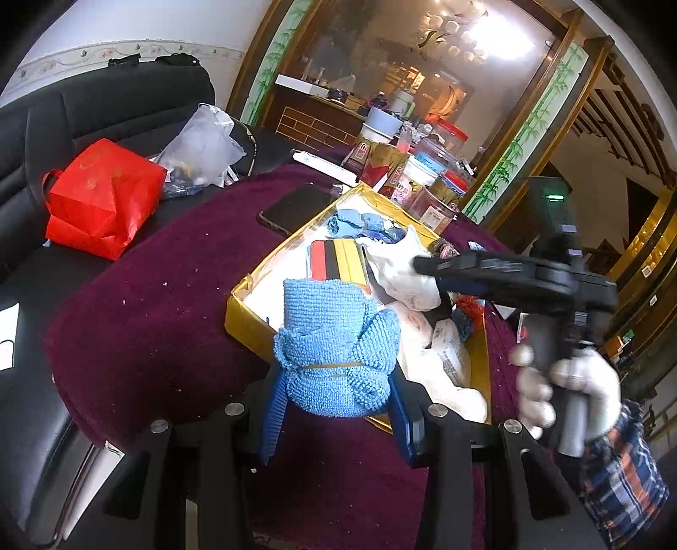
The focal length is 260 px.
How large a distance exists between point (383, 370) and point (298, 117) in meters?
1.485

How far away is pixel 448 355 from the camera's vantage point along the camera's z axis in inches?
8.73

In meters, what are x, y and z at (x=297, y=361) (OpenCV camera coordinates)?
(-0.014, 0.027, 0.097)

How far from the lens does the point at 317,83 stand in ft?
3.910

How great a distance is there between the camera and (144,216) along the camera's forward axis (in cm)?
53.2

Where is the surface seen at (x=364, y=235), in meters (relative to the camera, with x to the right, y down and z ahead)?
(0.035, -0.067, 0.304)

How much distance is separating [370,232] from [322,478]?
0.876 feet

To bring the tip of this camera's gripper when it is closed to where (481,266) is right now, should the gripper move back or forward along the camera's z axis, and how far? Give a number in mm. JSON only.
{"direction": "forward", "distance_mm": 21}

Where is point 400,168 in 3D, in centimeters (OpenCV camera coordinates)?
(13.0, -24.4, 46.2)

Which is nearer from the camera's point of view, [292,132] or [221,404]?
[221,404]

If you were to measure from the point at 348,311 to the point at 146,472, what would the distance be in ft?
0.297

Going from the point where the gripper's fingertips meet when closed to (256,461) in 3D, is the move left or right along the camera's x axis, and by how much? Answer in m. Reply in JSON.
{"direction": "left", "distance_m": 0.022}

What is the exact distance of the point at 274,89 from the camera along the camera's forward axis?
3.588 feet

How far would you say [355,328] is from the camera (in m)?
0.099

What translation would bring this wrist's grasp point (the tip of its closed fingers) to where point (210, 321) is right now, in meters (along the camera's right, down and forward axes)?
(-0.092, -0.013, 0.047)

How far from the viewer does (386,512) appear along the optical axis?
0.130 meters

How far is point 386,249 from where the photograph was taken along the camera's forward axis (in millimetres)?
253

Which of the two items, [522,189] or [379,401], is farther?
[522,189]

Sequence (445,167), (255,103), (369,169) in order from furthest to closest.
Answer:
(255,103), (445,167), (369,169)

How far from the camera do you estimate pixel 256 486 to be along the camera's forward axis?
0.379 ft

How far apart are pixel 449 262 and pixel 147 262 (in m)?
0.245

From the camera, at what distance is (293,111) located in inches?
45.80

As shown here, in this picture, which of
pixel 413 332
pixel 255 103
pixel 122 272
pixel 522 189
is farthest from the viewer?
pixel 255 103

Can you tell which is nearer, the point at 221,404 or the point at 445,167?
the point at 221,404

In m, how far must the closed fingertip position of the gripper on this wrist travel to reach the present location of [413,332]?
0.123

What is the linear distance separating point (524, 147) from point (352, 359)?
1.712 m

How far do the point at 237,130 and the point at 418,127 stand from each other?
0.935 meters
